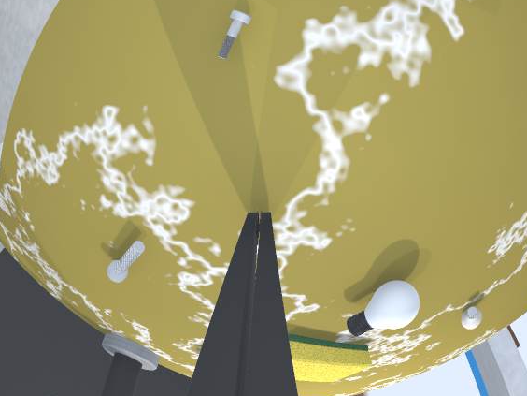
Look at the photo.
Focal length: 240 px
Seen from my wrist camera, is the bolt seen at (234, 31) above or below my line, and how far? A rough figure will do. -> Up: 8 centimetres.
L/R offset to the bulb seen at (387, 309) from the tips? A rough figure will do. -> Right: 8 centimetres.
Looking through the gripper camera, what's the vertical distance between the gripper's aim line and the bulb seen at (471, 317)? A rough figure will do. -> Down: 14 centimetres.
The bolt seen at (124, 262) sideways from the fingers: how far? A rough figure will do. -> Left: 9 centimetres.
